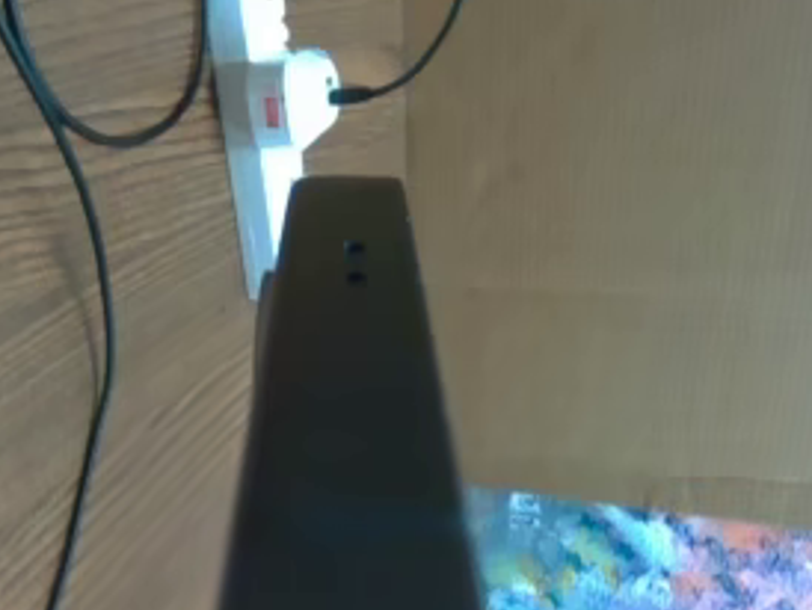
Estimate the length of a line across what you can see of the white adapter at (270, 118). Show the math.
Real size ≈ 6.5 cm
Opposite edges: (225, 125), (336, 109)
Apparent size = sqrt((336 - 225)^2 + (125 - 109)^2) = 112 px
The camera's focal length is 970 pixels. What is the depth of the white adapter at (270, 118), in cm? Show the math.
Distance = focal length * real size / apparent size = 970 * 6.5 / 112 = 56.3 cm
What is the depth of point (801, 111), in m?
0.759
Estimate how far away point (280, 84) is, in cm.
52.7
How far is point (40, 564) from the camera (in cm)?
45.1
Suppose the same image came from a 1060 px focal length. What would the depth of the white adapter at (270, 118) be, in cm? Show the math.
Distance = focal length * real size / apparent size = 1060 * 6.5 / 112 = 61.5 cm
